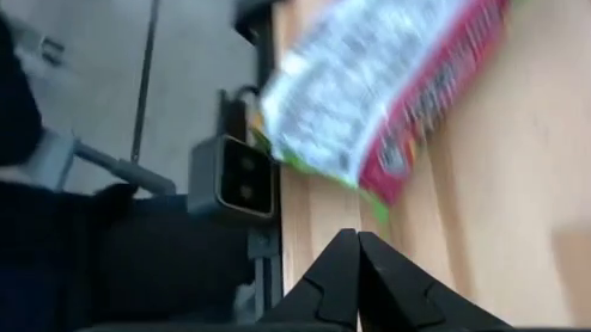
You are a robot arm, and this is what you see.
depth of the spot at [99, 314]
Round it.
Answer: Approx. 27 inches.
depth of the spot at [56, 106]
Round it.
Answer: Approx. 98 inches.
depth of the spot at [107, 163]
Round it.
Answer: Approx. 33 inches.
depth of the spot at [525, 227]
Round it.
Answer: Approx. 6 inches.
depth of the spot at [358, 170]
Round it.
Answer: Approx. 7 inches.
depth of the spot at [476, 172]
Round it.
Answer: Approx. 7 inches.
